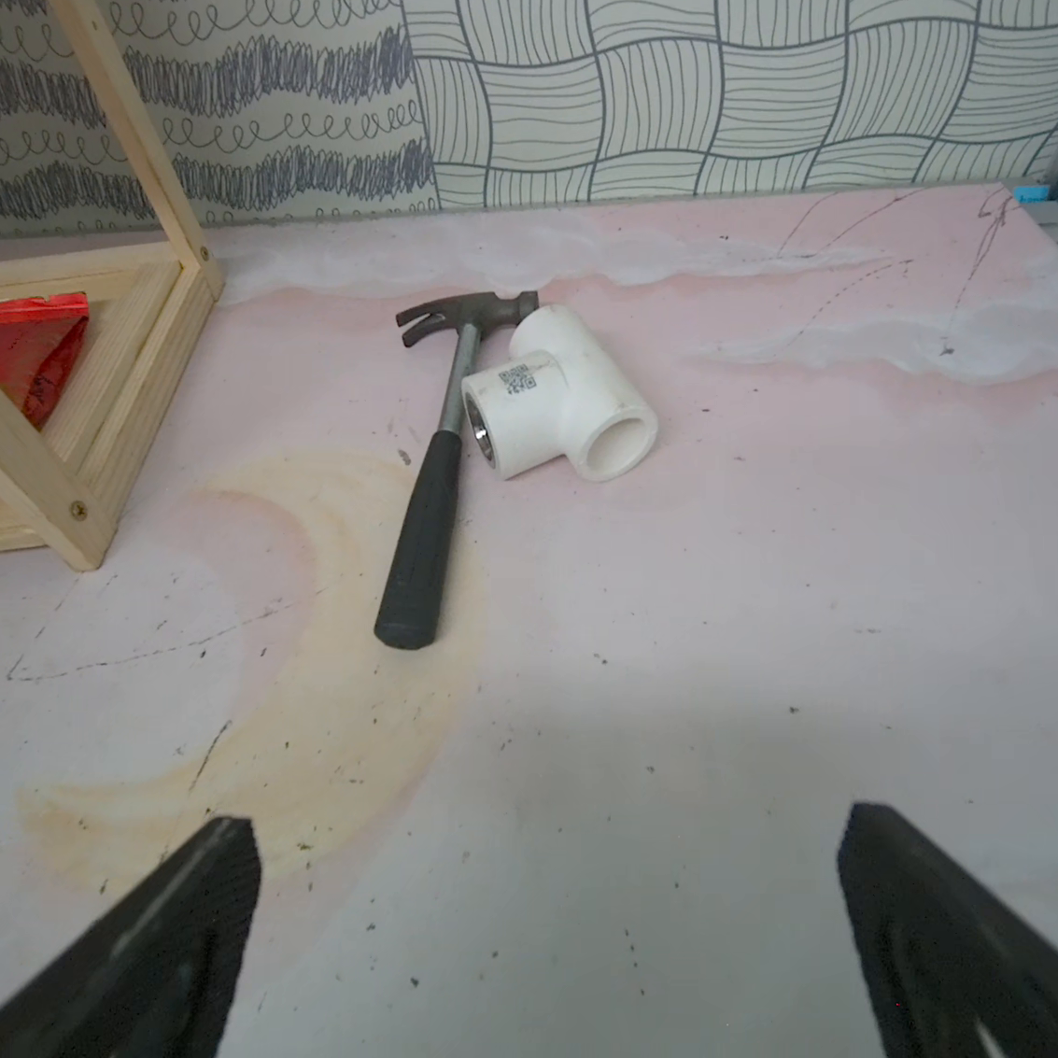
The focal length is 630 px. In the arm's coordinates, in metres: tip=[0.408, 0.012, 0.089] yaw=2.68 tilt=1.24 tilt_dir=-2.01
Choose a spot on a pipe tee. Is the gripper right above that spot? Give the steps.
Pipe tee: pixel (568, 395)
Where the gripper would land: (563, 949)
Error right in the picture: about 0.005 m
Error up in the picture: about 0.143 m
Picture right, in the arm's axes = (cos(yaw), sin(yaw)) = (cos(2.68), sin(2.68)) = (-0.895, 0.445)
Picture up, in the arm's axes = (-sin(yaw), cos(yaw)) = (-0.445, -0.895)
Move = error right * picture right + error up * picture up = 0.005 * (-0.895, 0.445) + 0.143 * (-0.445, -0.895) = (-0.068, -0.126) m
Goal = tip + move = (0.408, 0.012) + (-0.068, -0.126) = (0.340, -0.114) m
Distance to move = sqrt((-0.068)^2 + (-0.126)^2) = 0.143 m
Lined up (within 0.02 m)? 0.143 >= 0.02, so no
